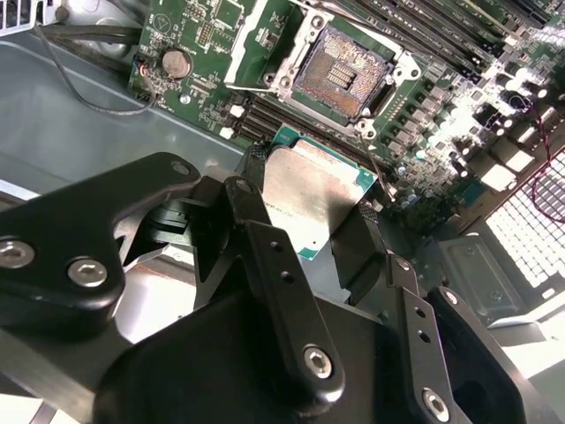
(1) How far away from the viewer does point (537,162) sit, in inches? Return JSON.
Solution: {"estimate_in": 10.6}
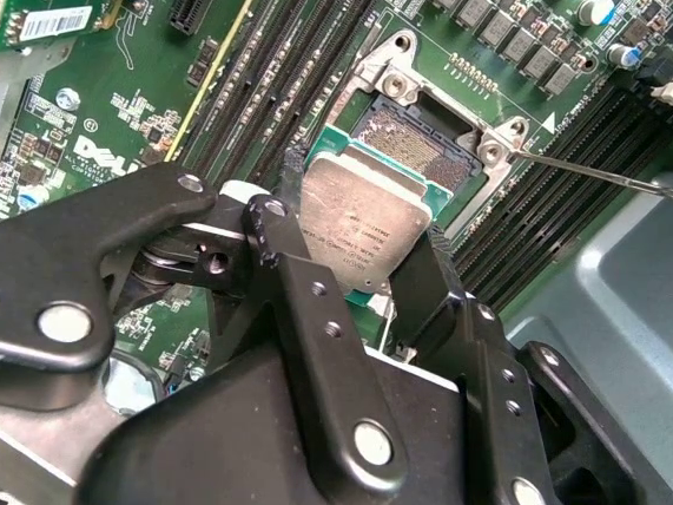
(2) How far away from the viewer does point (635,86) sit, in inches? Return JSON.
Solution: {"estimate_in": 6.3}
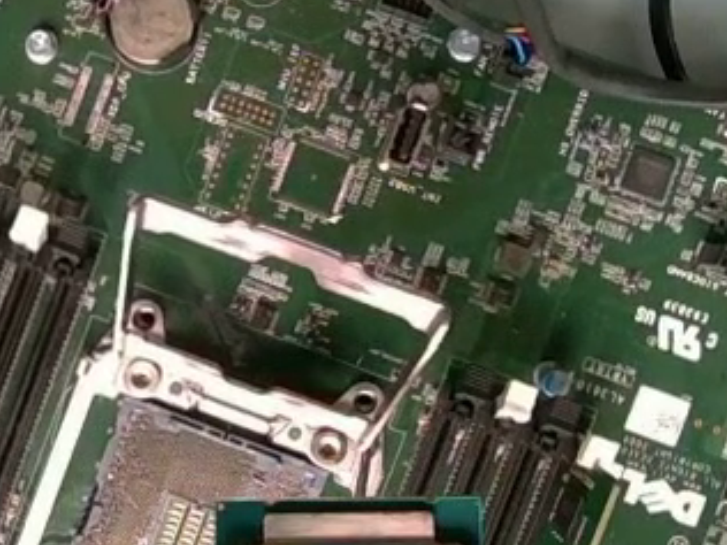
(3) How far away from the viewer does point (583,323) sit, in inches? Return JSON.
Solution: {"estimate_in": 8.7}
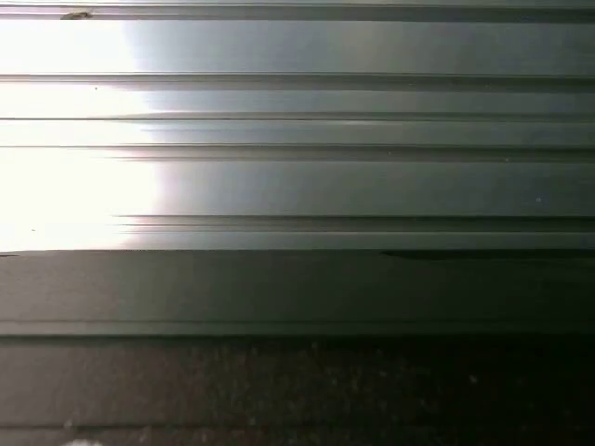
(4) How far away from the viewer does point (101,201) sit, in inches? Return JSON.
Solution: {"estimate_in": 8.9}
